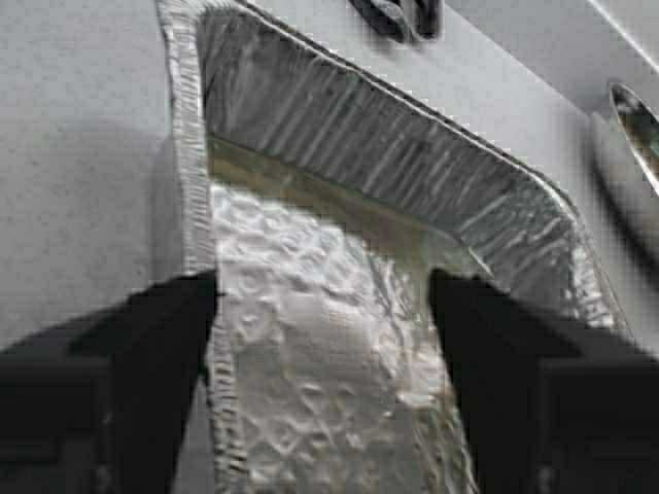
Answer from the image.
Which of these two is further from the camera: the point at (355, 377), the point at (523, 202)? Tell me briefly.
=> The point at (523, 202) is the more distant one.
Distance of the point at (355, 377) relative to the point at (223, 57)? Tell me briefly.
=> Estimated: 14.6cm.
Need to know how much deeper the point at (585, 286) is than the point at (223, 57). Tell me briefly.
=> Depth difference is 12.3cm.
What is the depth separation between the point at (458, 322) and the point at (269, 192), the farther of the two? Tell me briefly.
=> The gap is 19.4cm.
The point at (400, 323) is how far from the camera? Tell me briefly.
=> About 33.1cm from the camera.
